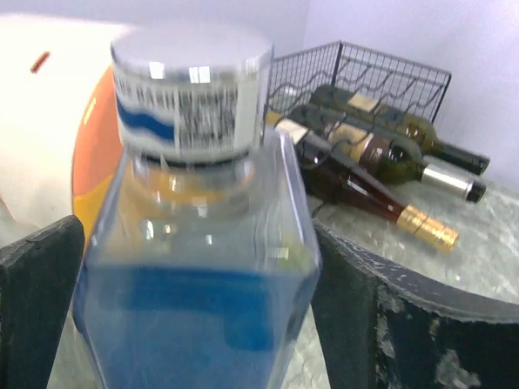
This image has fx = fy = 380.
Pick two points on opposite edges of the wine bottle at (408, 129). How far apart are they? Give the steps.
Real span ≈ 29.3 cm
Endpoints: (318, 88), (487, 165)
Apparent span = √((487 − 318)² + (165 − 88)²) = 186 px
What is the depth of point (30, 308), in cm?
10.5
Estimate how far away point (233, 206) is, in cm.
11.9
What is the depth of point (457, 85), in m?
0.639
